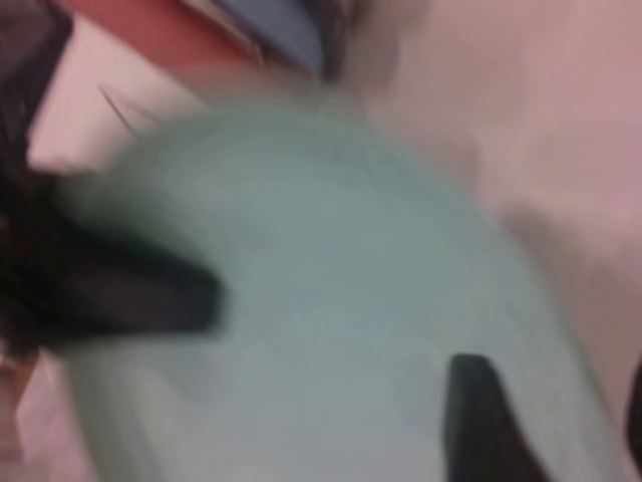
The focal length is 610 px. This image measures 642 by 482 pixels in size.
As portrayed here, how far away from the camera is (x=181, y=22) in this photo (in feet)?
1.263

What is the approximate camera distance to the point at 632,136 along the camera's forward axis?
0.287 meters

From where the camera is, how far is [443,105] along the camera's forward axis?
375 mm

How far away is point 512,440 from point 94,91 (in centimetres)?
78.3

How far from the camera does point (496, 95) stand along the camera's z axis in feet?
1.141

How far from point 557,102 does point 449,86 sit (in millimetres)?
74

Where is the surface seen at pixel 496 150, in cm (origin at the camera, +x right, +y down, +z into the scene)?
(10.0, -5.3, 34.1)

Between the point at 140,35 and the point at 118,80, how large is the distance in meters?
0.371

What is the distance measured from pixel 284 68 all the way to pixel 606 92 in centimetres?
20.0

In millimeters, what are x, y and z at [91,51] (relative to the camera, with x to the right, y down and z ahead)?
(-300, -261, 827)

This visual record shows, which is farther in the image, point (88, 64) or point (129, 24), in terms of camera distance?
point (88, 64)

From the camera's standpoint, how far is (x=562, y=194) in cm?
30.7

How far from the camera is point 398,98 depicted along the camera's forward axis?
40.4 cm

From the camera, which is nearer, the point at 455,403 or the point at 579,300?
the point at 455,403

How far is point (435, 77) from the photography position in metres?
0.384

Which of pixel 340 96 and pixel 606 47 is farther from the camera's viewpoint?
pixel 340 96

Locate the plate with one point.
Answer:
[332,301]

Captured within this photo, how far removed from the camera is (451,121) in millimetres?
368
